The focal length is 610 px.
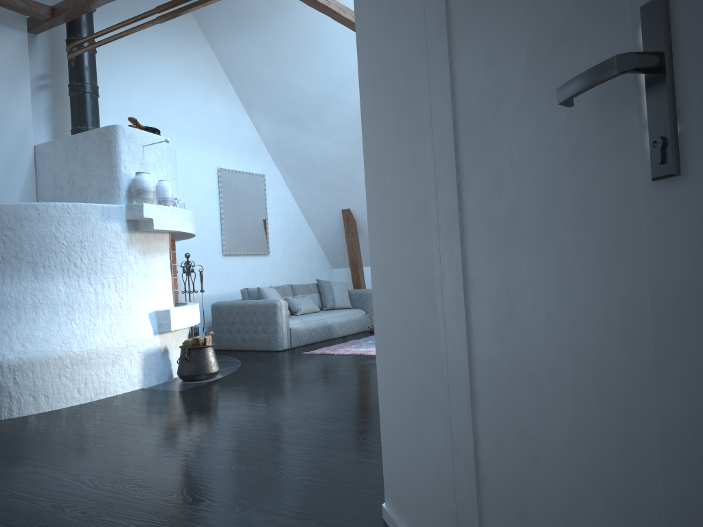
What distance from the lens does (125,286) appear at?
206 inches

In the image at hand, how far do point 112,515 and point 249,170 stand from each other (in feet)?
22.7

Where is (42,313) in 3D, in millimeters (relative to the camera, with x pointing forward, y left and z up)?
(4672, 2373, -382)

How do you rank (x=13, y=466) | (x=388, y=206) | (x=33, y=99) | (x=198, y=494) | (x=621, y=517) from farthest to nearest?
(x=33, y=99)
(x=13, y=466)
(x=198, y=494)
(x=388, y=206)
(x=621, y=517)

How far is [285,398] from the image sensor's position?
4433mm

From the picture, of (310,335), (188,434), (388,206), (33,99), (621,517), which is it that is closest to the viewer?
(621,517)

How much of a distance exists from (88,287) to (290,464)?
9.50ft

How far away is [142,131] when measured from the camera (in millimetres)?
5574

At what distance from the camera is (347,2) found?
7.18 metres

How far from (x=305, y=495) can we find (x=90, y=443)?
65.8 inches

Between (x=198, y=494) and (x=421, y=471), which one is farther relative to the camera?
(x=198, y=494)

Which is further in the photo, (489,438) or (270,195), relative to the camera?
(270,195)

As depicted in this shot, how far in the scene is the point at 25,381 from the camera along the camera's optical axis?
441cm

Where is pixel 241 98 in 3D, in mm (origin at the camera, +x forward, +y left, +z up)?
(8742, 1582, 2371)

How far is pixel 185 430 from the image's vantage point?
12.0ft

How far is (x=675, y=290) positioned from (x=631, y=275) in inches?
3.6

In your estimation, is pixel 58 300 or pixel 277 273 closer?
pixel 58 300

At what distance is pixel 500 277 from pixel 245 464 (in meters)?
2.12

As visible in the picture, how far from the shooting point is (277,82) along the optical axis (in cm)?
832

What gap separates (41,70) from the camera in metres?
6.22

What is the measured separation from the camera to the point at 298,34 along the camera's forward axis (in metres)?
7.70

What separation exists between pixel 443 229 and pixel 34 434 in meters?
3.40

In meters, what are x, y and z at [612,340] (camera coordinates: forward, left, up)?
(0.86, -0.37, -0.11)
